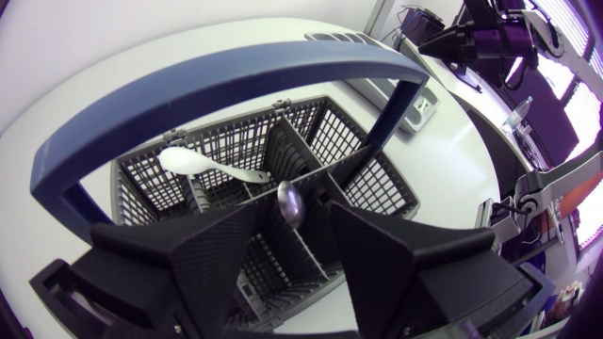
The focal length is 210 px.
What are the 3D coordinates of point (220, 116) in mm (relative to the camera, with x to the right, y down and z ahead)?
(-118, -61, 329)

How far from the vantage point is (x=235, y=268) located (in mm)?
85

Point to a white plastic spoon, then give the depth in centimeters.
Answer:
(203,167), 16.0 centimeters

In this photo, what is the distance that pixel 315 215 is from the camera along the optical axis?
0.194 m

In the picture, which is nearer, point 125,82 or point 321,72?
point 321,72

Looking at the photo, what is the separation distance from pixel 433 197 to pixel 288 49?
0.394 meters

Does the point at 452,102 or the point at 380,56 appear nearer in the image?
the point at 380,56

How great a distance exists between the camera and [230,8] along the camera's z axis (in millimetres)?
560

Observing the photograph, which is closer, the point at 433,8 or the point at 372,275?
the point at 372,275

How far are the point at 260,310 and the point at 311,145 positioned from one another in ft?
0.654

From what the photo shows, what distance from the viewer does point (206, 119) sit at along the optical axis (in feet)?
1.048

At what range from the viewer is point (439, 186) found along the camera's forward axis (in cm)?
34.9

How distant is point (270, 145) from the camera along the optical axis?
0.224 metres

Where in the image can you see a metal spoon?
(289, 201)

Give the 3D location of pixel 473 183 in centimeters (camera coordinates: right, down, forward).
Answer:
(45.2, 7.4, 38.9)

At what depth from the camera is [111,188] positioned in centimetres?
11.2

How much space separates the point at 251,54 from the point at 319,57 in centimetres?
2.1

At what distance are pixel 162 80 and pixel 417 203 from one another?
0.645 ft

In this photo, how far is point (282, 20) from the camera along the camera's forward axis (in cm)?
67.8
